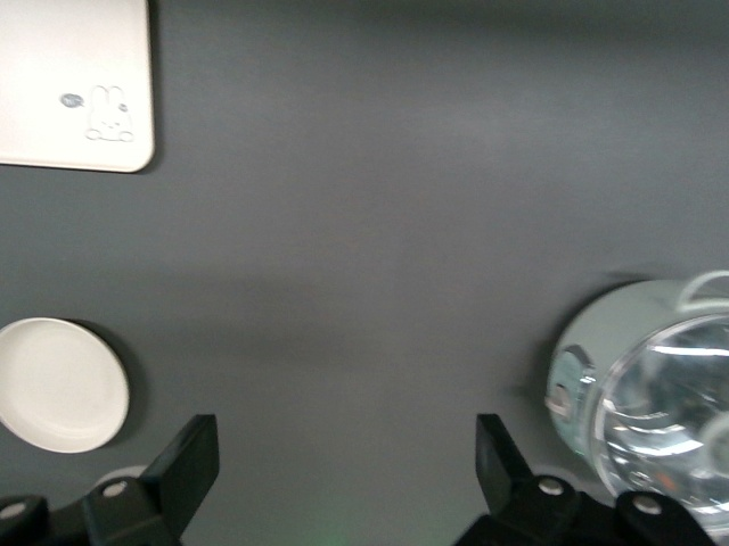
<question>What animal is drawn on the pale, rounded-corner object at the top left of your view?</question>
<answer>Rabbit</answer>
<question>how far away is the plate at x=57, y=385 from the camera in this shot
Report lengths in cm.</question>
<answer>61.1</answer>
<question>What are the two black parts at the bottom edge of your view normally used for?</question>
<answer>They are your gripper's fingers, used for grasping and holding objects.</answer>
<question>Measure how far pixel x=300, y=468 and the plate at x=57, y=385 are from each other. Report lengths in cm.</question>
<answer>35.9</answer>
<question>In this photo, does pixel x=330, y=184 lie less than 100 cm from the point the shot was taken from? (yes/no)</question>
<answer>Yes</answer>
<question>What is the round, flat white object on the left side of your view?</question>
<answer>A small white plate</answer>
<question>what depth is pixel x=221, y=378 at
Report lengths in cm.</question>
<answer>59.8</answer>
